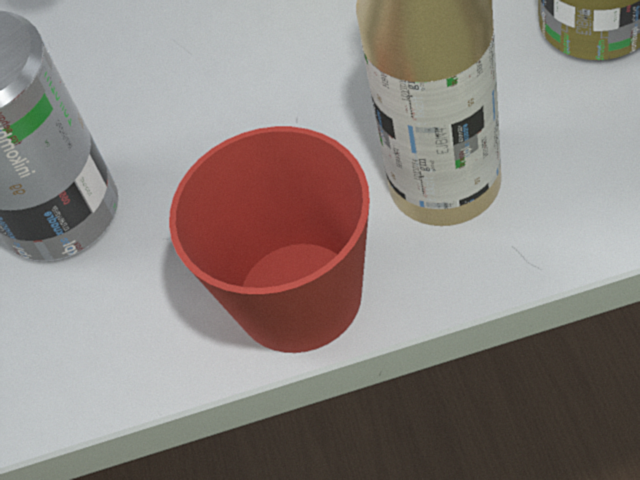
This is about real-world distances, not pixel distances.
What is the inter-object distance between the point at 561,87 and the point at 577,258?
106mm

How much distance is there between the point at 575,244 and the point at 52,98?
25.5 centimetres

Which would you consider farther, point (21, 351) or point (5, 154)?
point (21, 351)

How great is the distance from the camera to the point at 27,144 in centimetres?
53.6

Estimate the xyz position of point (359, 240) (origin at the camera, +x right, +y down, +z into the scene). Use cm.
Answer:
(1.7, 0.0, 49.9)

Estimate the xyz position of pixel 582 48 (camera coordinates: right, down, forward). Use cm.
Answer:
(13.7, -10.0, 61.5)

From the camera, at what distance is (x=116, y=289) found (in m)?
0.595

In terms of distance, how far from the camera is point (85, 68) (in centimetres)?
68.4

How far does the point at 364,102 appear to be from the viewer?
0.637m

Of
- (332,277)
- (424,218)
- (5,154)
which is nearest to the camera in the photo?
(332,277)

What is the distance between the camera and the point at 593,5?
0.588 meters

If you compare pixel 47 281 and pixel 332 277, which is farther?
pixel 47 281

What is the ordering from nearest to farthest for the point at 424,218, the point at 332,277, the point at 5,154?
1. the point at 332,277
2. the point at 5,154
3. the point at 424,218

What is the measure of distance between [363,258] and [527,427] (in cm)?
74.5

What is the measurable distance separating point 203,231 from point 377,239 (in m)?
0.093

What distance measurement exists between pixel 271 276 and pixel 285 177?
5.4 centimetres

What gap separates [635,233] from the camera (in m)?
0.565

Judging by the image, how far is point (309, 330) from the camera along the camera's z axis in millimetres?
534

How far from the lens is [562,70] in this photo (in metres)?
0.627

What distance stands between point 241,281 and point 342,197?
7.1 centimetres

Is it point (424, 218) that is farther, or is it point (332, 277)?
point (424, 218)

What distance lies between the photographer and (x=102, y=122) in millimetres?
659

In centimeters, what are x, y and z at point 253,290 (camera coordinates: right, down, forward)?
(-2.8, 2.1, 48.9)
